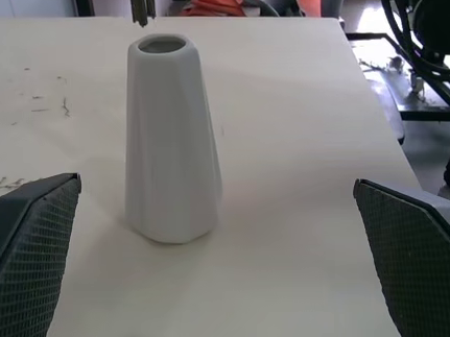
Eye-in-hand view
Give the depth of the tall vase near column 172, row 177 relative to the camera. around 26.9 centimeters
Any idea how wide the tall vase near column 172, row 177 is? around 5.7 centimeters
